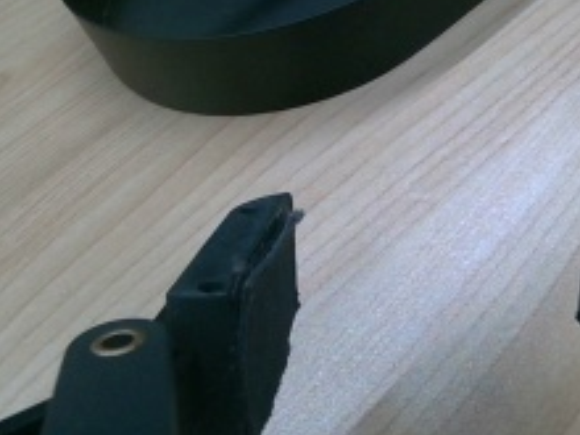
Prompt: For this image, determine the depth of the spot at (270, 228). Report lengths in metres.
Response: 0.090 m

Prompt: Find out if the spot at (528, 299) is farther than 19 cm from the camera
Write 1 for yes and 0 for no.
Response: 0

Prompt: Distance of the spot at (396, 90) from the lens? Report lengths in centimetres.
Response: 17.9 cm

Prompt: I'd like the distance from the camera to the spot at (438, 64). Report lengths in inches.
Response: 7.1 in

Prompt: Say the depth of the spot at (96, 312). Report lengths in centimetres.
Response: 16.3 cm

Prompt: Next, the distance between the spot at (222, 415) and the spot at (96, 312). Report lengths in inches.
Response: 3.8 in

